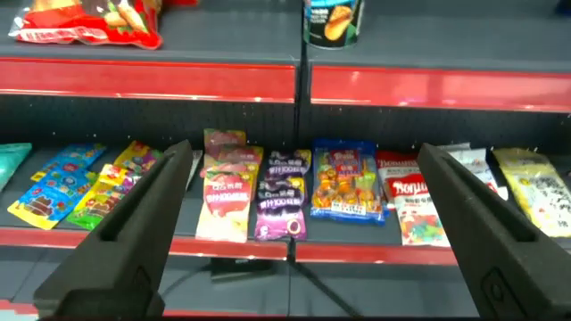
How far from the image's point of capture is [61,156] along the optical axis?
0.773 metres

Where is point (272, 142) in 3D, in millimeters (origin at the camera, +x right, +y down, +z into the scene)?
(-38, -63, 791)

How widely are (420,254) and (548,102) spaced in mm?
400

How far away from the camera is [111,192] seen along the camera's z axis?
2.302 ft

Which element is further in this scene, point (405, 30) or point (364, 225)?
point (364, 225)

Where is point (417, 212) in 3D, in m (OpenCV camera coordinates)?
(0.288, 0.104, 0.637)

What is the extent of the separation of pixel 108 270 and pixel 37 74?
388 mm

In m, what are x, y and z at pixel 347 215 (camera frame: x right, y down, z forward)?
(0.131, 0.108, 0.629)

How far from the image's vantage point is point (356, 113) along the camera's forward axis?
72.9 cm

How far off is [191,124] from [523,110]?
0.698 meters

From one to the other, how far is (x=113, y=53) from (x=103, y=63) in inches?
0.62

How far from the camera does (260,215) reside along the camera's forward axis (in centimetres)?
64.1

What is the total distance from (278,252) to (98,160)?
560 mm

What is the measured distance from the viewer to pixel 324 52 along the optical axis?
331 mm

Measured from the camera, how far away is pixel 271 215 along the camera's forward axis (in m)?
0.639

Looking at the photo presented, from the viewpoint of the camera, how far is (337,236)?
620 mm

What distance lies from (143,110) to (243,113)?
10.62 inches

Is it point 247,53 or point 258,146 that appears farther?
point 258,146

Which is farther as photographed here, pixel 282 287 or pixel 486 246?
pixel 282 287

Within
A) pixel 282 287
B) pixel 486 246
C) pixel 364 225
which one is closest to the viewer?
pixel 486 246

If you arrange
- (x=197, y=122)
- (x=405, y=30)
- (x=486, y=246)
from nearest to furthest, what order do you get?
(x=486, y=246) → (x=405, y=30) → (x=197, y=122)

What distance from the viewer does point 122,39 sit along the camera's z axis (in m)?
0.335

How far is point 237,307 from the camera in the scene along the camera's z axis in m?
0.871
